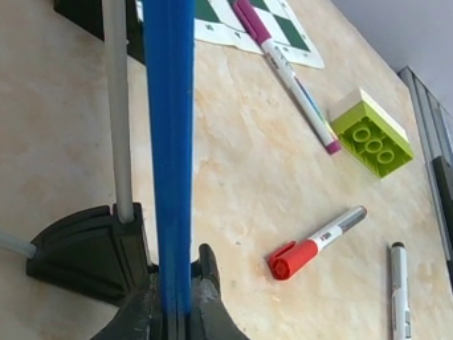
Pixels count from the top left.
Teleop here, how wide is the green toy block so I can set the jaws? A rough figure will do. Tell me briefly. Looks like 4 cm.
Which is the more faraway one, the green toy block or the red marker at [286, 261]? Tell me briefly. The green toy block, it's more distant.
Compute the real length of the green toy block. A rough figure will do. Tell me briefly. around 7 cm
